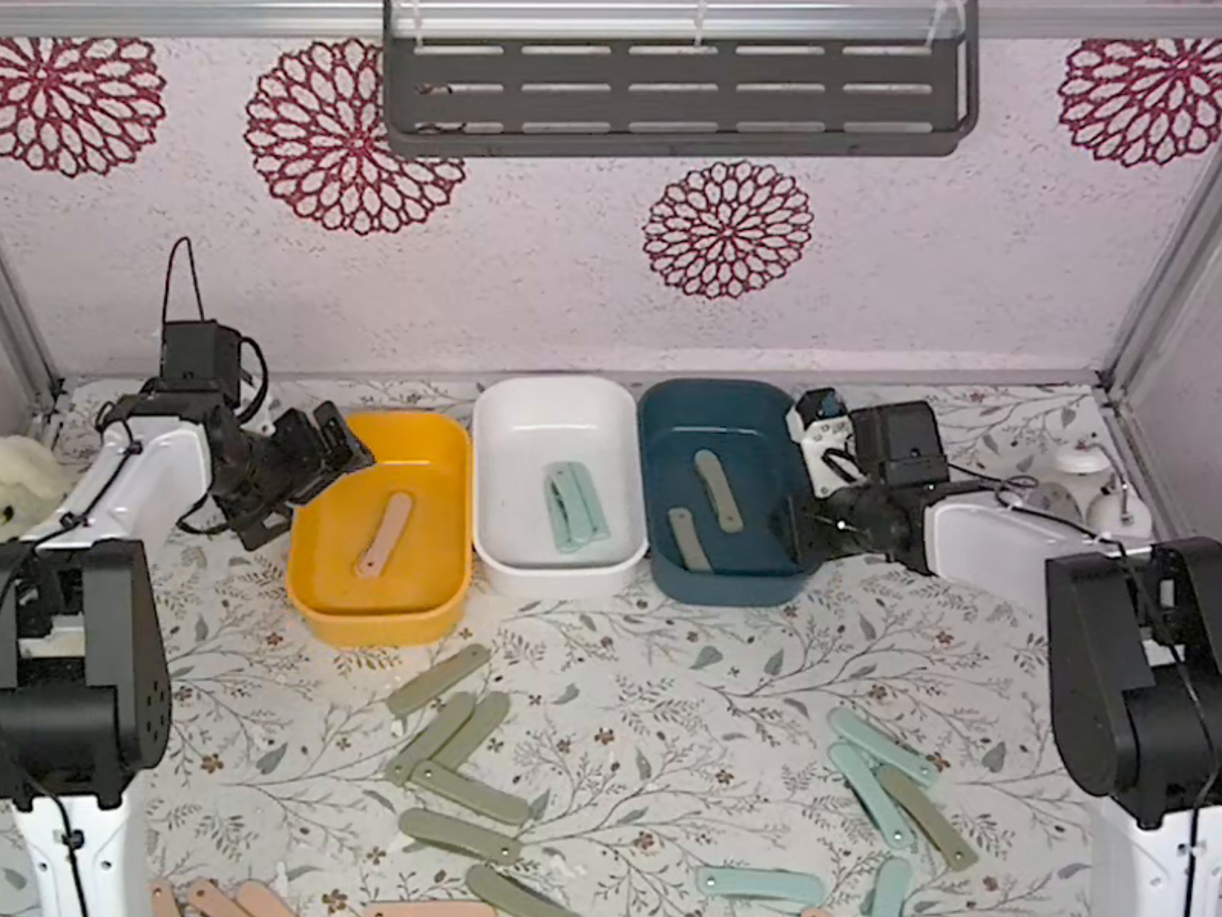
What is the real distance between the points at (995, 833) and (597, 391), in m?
0.54
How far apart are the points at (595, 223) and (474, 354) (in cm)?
21.2
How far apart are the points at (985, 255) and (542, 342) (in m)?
0.47
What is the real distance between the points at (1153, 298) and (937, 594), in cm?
41.6
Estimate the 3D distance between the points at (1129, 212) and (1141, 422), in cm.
25.8
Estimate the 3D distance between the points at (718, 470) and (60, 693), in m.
0.71
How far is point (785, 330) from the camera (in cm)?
125.1
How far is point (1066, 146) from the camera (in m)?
1.07
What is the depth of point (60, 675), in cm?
60.8
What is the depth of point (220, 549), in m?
1.10
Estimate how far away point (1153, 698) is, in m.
0.58
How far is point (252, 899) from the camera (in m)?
0.88
